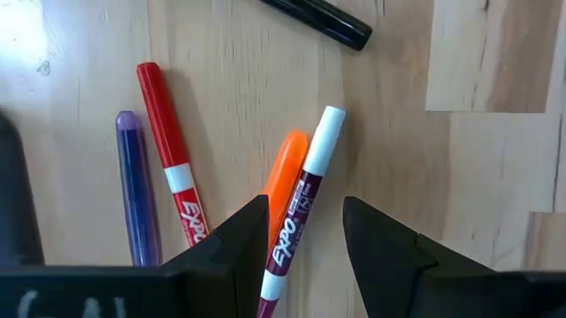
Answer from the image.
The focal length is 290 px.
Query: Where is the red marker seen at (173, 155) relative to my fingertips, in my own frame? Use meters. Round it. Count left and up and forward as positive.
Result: [0.06, 0.01, 0.02]
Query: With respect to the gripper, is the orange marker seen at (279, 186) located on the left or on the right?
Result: left
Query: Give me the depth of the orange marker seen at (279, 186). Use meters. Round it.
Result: 0.12
